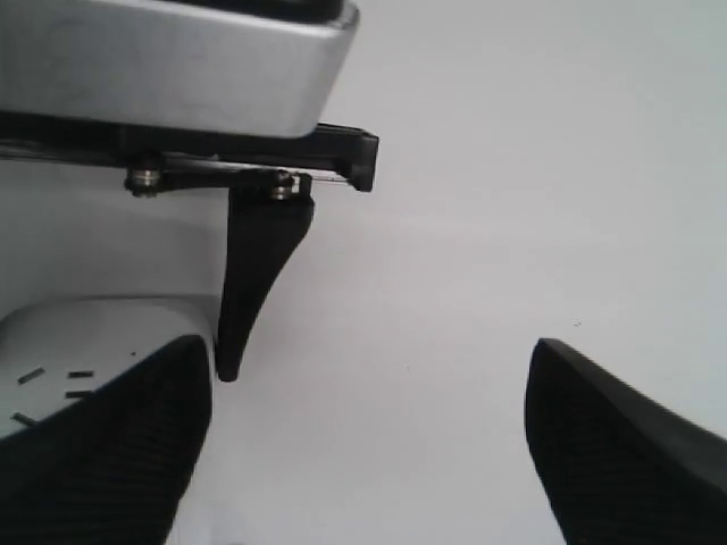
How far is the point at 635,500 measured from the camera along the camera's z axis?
7.8 centimetres

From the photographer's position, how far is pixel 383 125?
0.952ft

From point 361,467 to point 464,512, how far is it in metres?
0.043

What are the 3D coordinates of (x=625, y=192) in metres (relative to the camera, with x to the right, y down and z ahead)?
(0.141, -0.031, 0.304)

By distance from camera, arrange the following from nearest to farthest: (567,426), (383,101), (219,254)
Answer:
(567,426)
(219,254)
(383,101)

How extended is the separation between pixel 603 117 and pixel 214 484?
0.916 feet

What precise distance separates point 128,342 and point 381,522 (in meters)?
0.112

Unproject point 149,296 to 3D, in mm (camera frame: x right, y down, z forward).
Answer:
(-86, 19, 227)

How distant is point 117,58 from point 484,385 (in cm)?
19.6

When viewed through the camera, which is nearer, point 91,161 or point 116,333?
point 91,161

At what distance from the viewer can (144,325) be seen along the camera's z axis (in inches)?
7.69

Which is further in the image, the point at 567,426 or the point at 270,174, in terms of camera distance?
the point at 270,174

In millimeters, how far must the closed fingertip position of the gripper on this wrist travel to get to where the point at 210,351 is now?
97

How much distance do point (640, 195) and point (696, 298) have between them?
60 millimetres

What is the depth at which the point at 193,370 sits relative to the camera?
109 millimetres

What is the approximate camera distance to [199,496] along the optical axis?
0.187 metres

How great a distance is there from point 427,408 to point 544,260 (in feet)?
0.317

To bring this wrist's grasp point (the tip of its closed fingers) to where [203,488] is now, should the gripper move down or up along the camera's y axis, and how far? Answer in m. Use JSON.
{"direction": "down", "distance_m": 0.047}

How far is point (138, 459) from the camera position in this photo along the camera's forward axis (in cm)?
8.7

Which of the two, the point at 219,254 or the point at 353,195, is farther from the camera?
the point at 353,195

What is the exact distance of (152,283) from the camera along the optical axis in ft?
0.754

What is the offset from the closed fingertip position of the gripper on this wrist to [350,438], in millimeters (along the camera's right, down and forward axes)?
(-6, 40, 99)

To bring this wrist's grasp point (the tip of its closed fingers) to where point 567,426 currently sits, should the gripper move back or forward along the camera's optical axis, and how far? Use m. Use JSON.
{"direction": "back", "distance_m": 0.020}

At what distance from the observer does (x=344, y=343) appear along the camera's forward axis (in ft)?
0.772

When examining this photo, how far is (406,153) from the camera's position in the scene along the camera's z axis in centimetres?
28.5

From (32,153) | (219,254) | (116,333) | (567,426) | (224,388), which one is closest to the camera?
(567,426)

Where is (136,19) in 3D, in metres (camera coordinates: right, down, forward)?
(-0.035, -0.036, 0.089)
